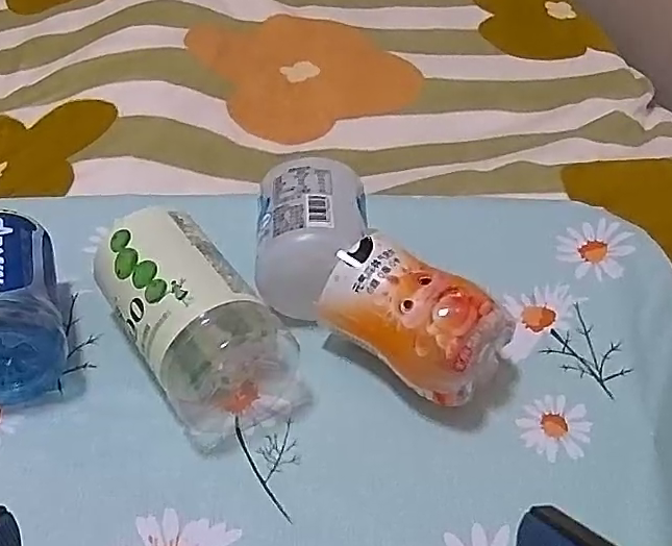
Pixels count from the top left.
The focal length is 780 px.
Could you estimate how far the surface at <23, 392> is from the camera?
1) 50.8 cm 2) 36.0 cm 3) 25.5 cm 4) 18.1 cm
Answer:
2
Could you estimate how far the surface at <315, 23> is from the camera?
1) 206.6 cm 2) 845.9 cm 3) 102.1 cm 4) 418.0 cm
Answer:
3
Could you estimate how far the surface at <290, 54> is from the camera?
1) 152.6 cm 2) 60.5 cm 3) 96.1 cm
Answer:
3
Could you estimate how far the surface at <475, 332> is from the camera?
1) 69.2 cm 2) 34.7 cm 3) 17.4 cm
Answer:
2
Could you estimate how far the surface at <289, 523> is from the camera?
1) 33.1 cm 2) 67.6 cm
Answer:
1
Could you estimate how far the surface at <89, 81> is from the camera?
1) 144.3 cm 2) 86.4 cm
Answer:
2
